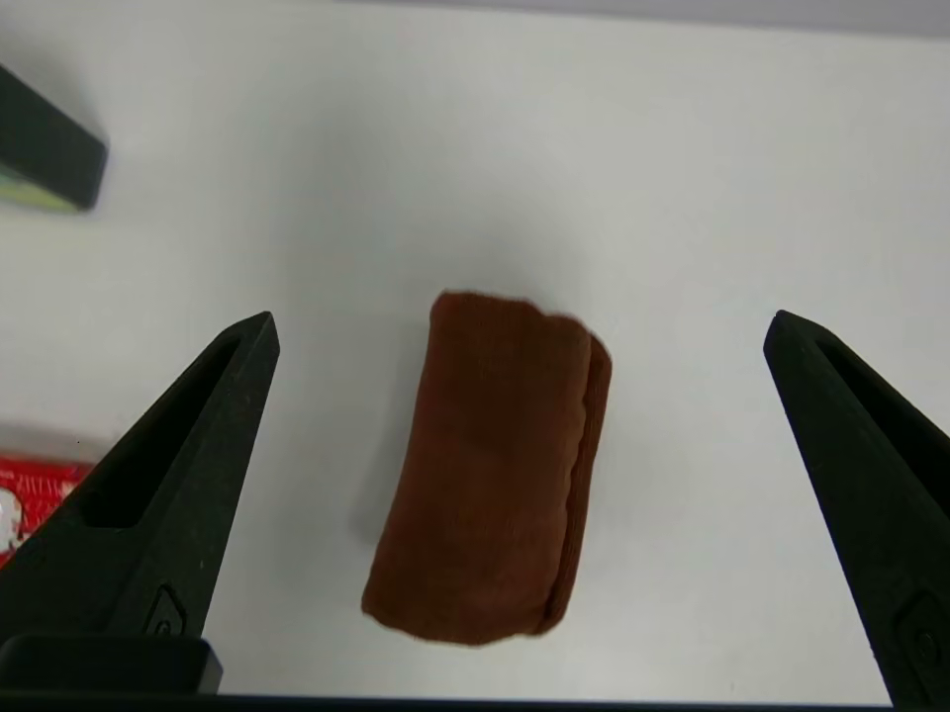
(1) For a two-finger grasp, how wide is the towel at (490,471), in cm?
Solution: Close to 7.4 cm.
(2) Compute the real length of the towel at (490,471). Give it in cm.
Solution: Roughly 12.5 cm at its longest.
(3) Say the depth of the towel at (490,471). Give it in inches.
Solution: It's roughly 8.9 in from the lens.
